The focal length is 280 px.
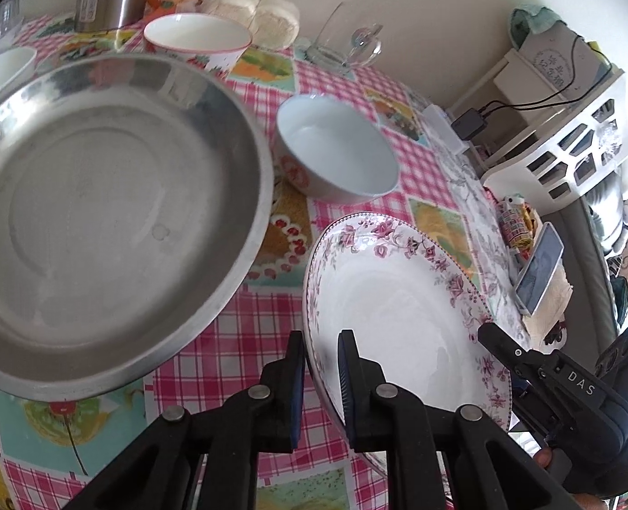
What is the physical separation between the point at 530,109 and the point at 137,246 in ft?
2.23

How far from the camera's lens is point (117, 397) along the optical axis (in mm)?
111

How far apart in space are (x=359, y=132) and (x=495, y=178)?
0.41 metres

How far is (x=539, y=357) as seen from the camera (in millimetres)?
124

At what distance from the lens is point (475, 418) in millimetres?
60

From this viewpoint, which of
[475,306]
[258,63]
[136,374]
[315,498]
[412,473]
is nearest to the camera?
[412,473]

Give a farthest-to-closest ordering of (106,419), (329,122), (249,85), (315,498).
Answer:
(249,85)
(329,122)
(315,498)
(106,419)

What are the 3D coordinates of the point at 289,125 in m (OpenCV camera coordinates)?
(-0.020, -0.105, 0.208)

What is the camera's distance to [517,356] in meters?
0.14

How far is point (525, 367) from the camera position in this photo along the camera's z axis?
0.13 meters

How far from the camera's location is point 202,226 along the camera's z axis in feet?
0.51

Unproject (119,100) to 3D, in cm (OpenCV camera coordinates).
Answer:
(-14.9, -12.1, 14.9)

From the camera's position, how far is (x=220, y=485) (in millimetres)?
42

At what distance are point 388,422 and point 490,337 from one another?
0.484 ft

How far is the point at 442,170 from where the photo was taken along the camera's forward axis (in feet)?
1.32

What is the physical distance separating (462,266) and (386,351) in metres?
0.21

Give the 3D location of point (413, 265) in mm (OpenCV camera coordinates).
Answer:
(74, 7, 199)

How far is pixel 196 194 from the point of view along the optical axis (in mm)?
161

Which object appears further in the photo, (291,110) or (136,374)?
(291,110)

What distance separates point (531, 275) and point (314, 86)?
1.453ft

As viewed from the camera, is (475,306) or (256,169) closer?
(256,169)

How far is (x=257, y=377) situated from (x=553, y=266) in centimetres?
51.2

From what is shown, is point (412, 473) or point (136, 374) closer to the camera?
point (412, 473)
